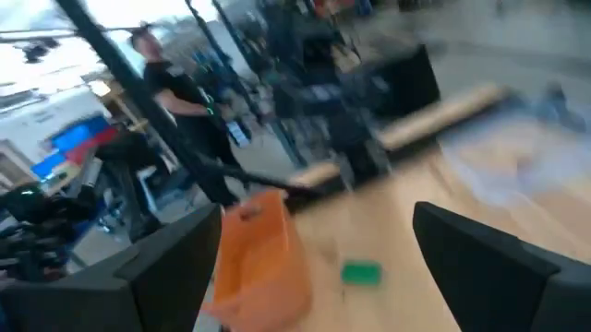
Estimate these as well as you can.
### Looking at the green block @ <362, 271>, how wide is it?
~4.0 cm

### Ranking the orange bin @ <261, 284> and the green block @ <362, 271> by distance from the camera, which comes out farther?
the green block

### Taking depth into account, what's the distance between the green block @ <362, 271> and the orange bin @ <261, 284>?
~18.2 cm

